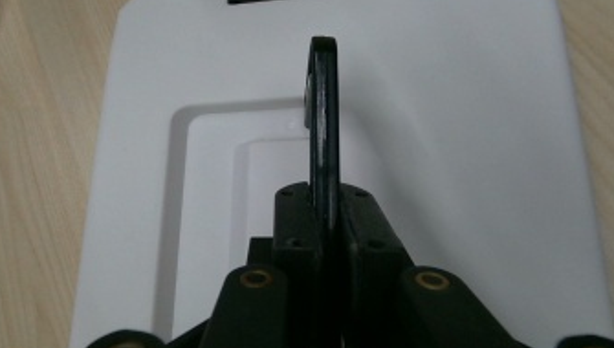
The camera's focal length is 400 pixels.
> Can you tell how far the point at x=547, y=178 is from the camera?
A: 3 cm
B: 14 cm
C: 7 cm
B
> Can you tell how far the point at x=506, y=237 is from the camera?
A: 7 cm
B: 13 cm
B
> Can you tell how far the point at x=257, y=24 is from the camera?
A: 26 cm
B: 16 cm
B
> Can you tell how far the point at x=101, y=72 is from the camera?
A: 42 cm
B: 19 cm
B
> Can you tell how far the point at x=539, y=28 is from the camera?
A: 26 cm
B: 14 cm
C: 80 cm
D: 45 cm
B
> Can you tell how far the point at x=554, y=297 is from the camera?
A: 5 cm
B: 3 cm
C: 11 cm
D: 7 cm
C
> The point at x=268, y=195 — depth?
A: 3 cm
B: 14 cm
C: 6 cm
B
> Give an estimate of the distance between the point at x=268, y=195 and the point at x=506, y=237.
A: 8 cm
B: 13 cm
A
